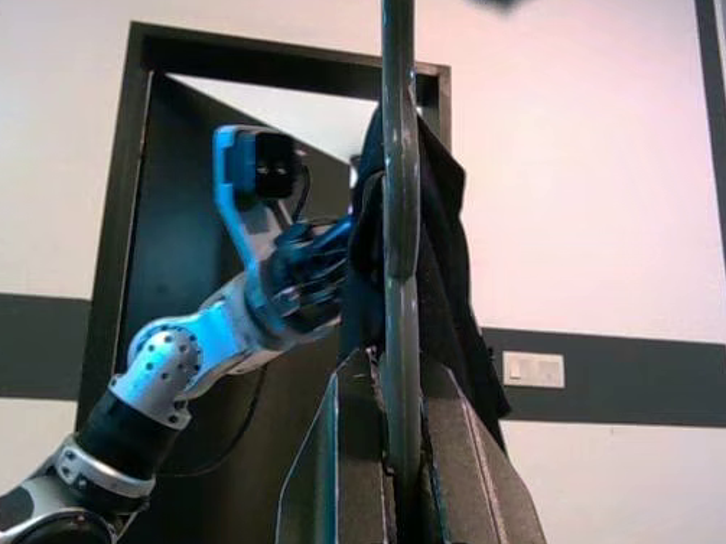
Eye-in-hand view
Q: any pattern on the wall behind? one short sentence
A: The wall is pale with a wide dark grey horizontal stripe.
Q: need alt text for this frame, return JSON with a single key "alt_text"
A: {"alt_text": "View past gripper jaws and a grey rod of a robot arm at a piece of black cloth, with a dark door frame behind."}
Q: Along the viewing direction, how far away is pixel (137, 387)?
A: I'd say 37.6 cm.
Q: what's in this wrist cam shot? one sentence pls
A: A white robot arm on the left reaches toward black fabric near a dark doorway, with a grey rod and the camera's own gripper jaws in the foreground.
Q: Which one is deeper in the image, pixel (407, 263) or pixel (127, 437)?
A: My answer is pixel (127, 437).
